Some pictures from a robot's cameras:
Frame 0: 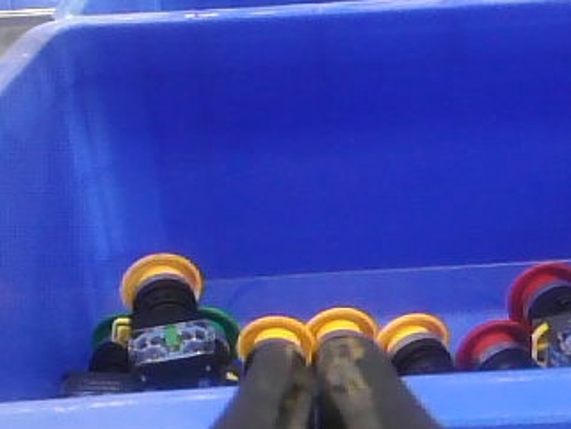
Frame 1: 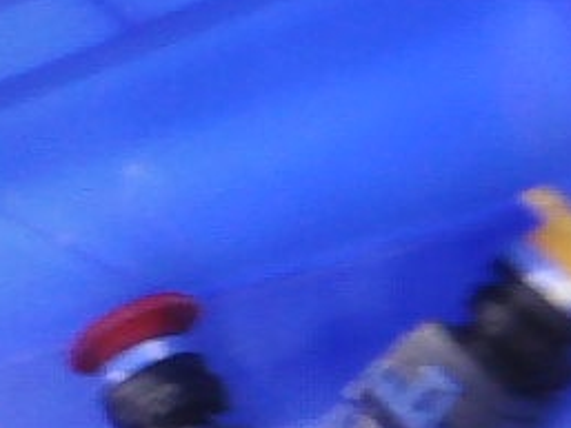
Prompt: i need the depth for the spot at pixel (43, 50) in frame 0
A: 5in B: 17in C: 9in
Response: B

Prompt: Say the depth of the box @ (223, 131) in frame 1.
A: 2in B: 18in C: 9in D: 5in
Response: C

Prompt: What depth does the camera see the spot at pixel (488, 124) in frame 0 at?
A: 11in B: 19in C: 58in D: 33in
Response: B

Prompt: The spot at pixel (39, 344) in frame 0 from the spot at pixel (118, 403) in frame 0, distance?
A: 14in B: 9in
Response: B

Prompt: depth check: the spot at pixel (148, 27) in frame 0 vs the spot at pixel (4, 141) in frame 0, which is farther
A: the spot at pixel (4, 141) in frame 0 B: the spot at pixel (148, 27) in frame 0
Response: B

